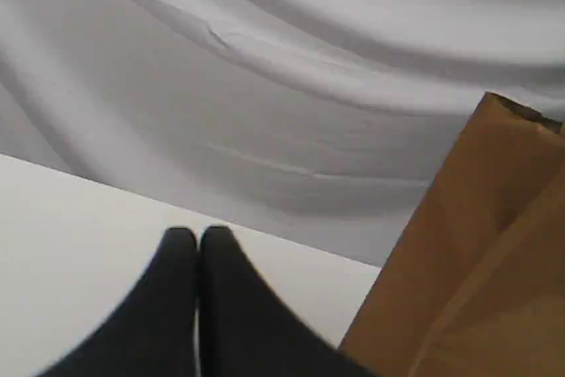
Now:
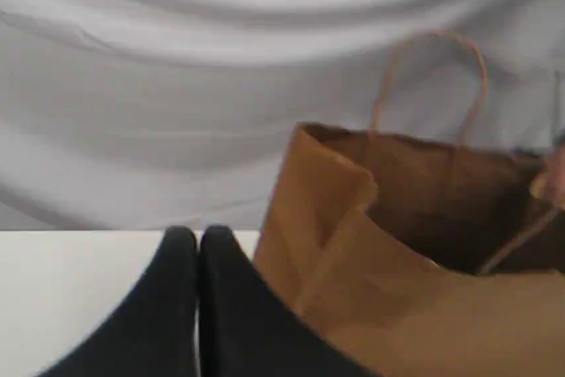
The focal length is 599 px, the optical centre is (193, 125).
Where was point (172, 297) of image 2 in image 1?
on the gripper
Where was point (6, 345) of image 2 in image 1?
[95, 271]
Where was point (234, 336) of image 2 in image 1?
on the gripper
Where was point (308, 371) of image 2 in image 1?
on the gripper
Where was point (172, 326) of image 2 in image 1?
on the gripper
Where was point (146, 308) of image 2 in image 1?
on the gripper
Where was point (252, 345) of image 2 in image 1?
on the gripper
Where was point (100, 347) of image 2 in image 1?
on the gripper
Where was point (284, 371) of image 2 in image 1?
on the gripper
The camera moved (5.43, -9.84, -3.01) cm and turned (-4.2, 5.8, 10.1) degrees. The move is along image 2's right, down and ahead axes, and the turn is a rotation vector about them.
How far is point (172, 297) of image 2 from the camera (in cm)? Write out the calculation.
Match in image 1: it moves with the camera, so can't triangulate
Depth ≈ 8.7 cm
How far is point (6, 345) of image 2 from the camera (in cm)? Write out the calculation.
Match in image 1: (95, 271)
Lens distortion: small
With the camera's turn undone = (95, 271) rotated by (4.2, -5.8, -10.1) degrees = (58, 248)
Disparity in y = 248 − 345 = -97 px
Pixels from centre = 248 − 125 = 123 px
Depth = (focal length × move down − pixels from centre × move ahead) / disparity = (599 × (-9.84) − 123 × (-3.01)) / (-97) = (-5894.16 − (-370.23)) / (-97) = -5523.93 / (-97) = 56.9 cm
